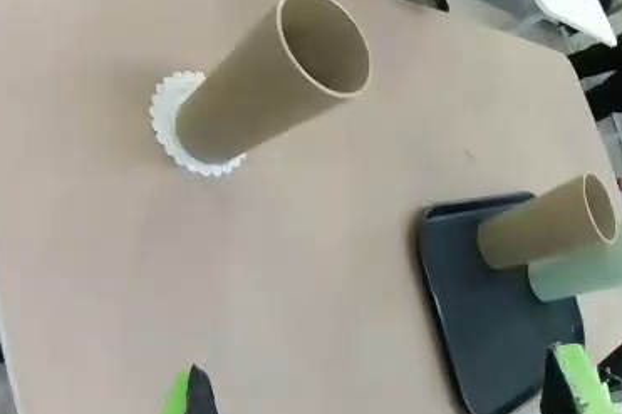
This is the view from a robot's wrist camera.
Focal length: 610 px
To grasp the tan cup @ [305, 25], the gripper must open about 7 centimetres.
